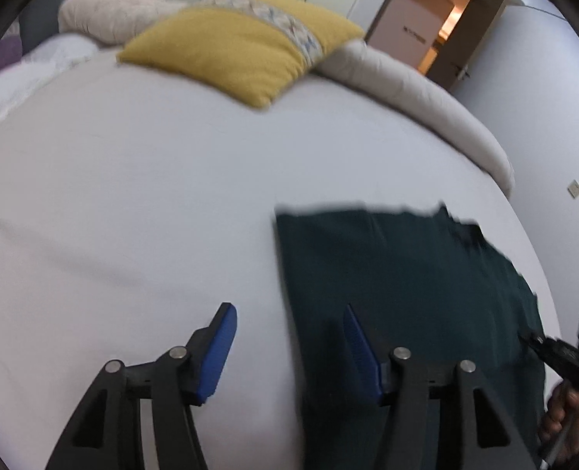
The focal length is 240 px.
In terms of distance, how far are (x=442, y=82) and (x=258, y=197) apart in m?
2.12

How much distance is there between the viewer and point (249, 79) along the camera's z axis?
28.1 centimetres

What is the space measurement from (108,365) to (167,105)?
29.8 cm

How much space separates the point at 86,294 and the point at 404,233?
260 mm

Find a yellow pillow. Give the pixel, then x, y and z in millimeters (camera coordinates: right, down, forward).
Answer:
[235,47], at (-83, -294, 279)

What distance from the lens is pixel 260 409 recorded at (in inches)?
4.09

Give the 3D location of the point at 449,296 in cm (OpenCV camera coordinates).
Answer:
(14.4, 5.4, 17.4)

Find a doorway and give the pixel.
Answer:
(436, 28)

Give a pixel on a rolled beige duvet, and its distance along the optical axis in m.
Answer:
(424, 105), 0.495 m

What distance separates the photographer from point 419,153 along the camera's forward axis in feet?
1.29

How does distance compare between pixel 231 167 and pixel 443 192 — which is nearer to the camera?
pixel 231 167

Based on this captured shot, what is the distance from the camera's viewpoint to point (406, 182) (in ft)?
0.97

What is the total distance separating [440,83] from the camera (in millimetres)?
1372

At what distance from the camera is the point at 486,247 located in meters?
0.26

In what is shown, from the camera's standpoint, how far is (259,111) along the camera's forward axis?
0.29m

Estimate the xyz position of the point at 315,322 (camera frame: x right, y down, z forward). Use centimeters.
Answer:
(1.5, 5.1, 13.2)

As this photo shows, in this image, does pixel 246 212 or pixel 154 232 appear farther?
pixel 246 212

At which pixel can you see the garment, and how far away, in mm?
(405,286), 163 mm

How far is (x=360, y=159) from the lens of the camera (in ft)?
0.95

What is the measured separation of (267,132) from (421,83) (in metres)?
0.52

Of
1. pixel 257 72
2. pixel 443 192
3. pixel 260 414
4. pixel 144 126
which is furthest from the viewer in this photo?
pixel 443 192

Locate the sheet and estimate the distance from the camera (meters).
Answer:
(134, 209), 0.152 meters
